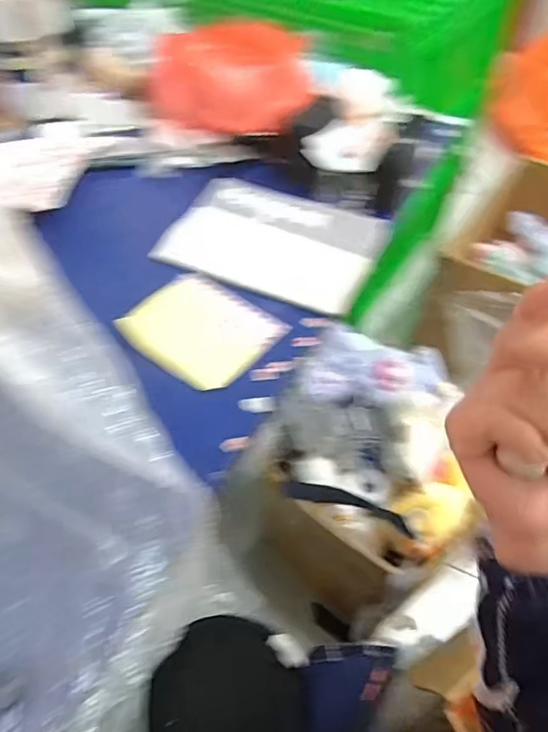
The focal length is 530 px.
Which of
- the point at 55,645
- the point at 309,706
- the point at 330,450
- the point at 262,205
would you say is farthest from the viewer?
the point at 330,450

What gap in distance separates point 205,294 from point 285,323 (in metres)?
0.09

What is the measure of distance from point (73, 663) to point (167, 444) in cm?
13.9

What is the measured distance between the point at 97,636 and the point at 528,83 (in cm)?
187.9

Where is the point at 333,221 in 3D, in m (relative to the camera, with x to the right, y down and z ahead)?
(0.065, -0.156, 0.572)

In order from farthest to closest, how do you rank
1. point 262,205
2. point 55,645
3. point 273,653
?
point 262,205 > point 273,653 > point 55,645

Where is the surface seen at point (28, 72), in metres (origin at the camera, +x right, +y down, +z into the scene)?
(-0.314, -0.376, 0.675)

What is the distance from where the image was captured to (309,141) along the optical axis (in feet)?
2.00

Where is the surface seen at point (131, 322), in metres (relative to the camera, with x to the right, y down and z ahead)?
(-0.131, -0.040, 0.483)

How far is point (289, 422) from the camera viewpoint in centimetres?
73.3

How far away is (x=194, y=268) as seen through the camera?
0.53 m

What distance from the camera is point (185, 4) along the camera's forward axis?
2.759ft

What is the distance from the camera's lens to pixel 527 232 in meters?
1.18

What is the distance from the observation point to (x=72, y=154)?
643 millimetres

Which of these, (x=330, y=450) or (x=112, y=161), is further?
(x=330, y=450)

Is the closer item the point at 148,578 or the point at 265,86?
the point at 148,578

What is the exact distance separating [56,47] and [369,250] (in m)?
0.49

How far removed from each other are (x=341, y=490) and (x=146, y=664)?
41.2 centimetres

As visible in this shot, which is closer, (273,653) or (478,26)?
(273,653)

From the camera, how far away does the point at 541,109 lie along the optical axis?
1.64m

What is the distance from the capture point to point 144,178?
0.65m

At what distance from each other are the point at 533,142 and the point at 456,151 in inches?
25.66

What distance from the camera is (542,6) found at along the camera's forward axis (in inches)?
84.20
